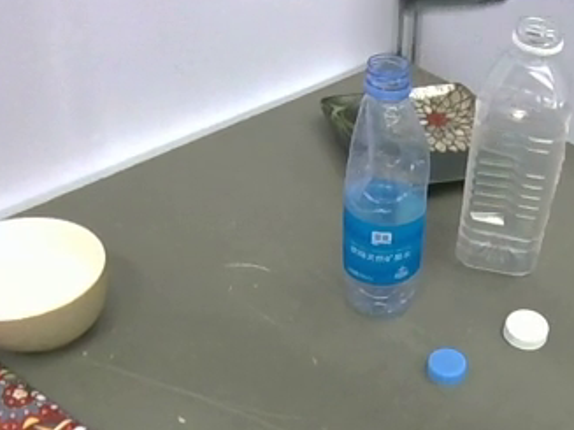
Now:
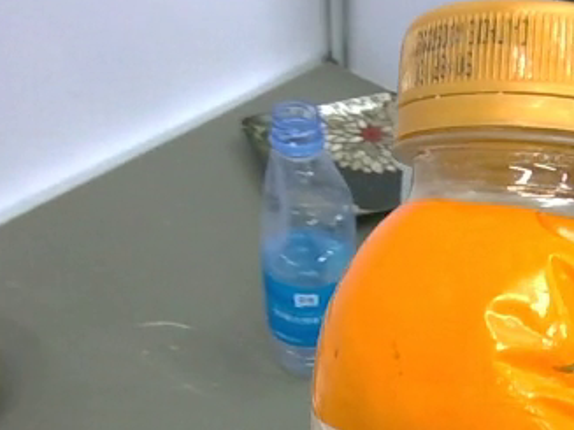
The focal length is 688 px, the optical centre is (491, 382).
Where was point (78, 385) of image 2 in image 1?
[171, 310]
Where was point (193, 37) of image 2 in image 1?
[283, 25]
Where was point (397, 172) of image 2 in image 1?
[460, 151]
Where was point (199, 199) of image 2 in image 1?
[280, 165]
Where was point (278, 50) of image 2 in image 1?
[353, 47]
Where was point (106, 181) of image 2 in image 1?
[199, 146]
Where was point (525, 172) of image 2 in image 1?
out of view
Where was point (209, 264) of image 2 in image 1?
[288, 219]
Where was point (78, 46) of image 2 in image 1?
[186, 25]
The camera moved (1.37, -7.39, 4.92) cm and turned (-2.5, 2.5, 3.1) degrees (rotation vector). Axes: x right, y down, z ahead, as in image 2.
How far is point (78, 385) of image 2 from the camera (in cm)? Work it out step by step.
Same point in image 1: (171, 310)
Lens distortion: too large to triangulate
Estimated depth ≈ 52.0 cm
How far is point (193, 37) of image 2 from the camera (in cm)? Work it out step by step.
Same point in image 1: (283, 25)
Lens distortion: small
Without the rotation = (283, 25) rotated by (2.5, -2.5, -3.1) degrees = (224, -7)
Disparity in y = -7 - 37 = -44 px
Pixels from centre = -7 - 382 = -389 px
Depth = (focal length × move down - pixels from centre × move ahead) / disparity = (688 × (-7.39) - (-389) × 4.92) / (-44) = (-5084.32 - (-1913.88)) / (-44) = -3170.44 / (-44) = 72.1 cm
